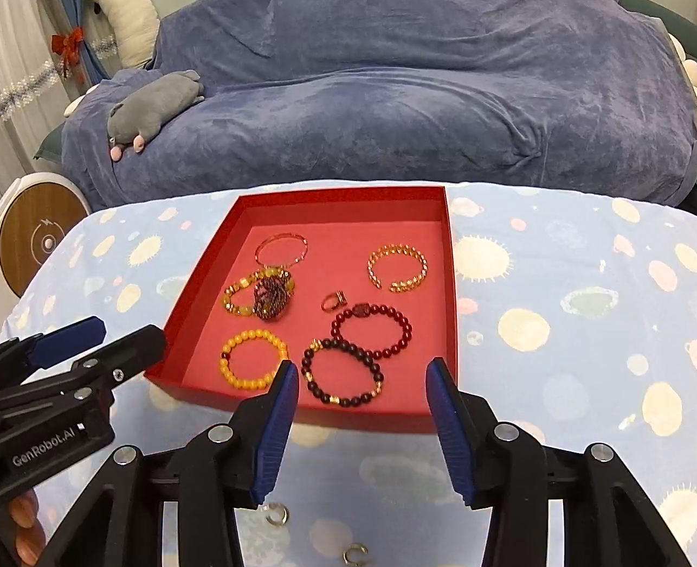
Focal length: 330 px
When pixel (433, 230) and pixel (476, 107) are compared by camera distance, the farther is pixel (476, 107).
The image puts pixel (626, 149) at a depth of 0.620 m.
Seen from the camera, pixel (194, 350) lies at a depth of 0.302 m.
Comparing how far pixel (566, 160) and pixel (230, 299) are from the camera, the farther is pixel (566, 160).
